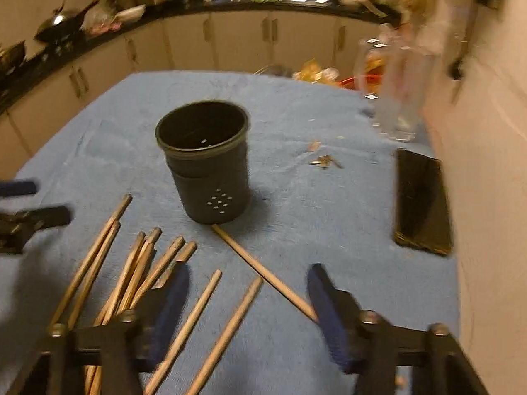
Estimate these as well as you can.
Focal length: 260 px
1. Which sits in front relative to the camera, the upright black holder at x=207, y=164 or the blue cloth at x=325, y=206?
upright black holder
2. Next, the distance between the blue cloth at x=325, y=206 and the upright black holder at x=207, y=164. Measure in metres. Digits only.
0.138
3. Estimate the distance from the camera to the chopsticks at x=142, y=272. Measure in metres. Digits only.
0.222
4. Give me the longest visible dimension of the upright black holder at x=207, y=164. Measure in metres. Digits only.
0.120
